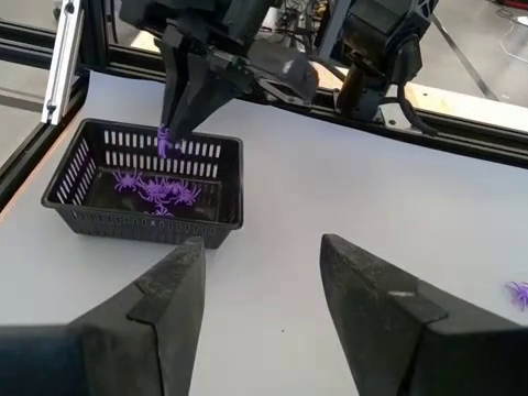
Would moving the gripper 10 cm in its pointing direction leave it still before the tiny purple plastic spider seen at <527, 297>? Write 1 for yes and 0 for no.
1
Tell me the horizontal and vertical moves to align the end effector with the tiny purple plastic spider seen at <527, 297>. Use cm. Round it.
right: 26, down: 14
